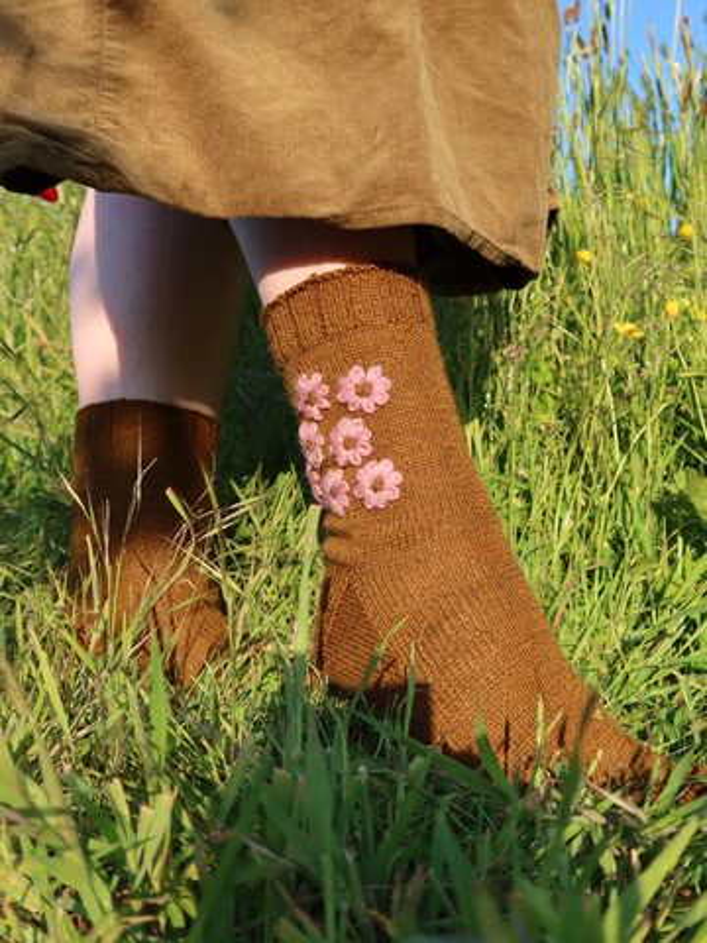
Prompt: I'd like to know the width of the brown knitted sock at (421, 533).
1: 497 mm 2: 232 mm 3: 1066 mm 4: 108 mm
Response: 4

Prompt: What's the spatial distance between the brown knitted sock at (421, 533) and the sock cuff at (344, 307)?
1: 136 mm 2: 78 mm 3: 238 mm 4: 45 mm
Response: 1

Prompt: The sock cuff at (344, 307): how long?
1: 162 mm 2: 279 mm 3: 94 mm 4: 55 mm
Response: 3

